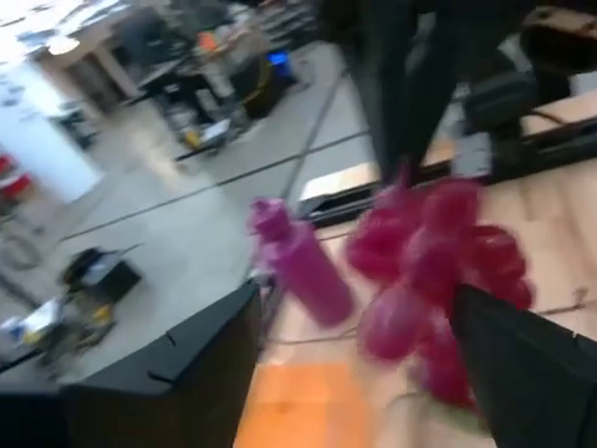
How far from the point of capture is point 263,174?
349.7 cm

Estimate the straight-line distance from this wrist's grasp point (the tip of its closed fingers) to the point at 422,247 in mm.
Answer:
24

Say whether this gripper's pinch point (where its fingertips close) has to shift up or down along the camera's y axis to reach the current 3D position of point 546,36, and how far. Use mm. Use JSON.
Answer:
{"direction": "up", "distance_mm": 103}

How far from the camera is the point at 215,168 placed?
13.792ft

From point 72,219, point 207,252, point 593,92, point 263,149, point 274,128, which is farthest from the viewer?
point 72,219

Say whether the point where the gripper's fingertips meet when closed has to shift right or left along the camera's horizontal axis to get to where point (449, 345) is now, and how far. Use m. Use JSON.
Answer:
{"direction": "right", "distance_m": 0.030}

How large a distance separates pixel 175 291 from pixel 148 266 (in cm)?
64.0

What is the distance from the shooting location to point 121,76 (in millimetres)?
5537

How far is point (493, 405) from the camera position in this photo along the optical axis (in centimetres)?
8.3

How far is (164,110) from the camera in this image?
14.597ft

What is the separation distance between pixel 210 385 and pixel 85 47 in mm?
6298

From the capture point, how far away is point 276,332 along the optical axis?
0.578 metres

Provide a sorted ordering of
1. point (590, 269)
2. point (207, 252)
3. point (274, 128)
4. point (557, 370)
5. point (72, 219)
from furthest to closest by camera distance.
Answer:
point (72, 219) → point (274, 128) → point (207, 252) → point (590, 269) → point (557, 370)

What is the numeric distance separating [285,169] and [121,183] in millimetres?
3070

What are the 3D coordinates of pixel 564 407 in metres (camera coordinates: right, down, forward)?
(0.043, 0.030, 0.062)

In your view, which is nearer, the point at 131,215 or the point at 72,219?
the point at 131,215

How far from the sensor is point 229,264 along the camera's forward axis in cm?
263.9

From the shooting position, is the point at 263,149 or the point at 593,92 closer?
the point at 593,92

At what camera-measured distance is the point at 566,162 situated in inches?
20.86

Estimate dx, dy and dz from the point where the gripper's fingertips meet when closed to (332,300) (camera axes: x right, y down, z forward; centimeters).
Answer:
(2.8, 7.8, 40.5)

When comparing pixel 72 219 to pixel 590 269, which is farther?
pixel 72 219

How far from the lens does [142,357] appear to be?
2.60 inches

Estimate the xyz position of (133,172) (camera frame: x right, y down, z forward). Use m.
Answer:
(-2.219, -0.696, 5.560)

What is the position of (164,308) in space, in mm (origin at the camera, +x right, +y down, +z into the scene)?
(-862, 544, 2648)

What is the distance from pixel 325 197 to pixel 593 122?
0.438 meters

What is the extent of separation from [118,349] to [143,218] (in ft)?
6.091

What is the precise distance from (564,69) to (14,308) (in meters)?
4.266
